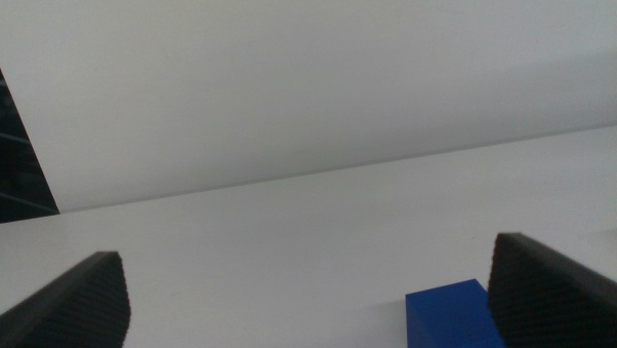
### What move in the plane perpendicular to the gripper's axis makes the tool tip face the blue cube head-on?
9.1 cm to the right, 11.7 cm down

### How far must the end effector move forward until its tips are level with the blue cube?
Approx. 12.3 cm

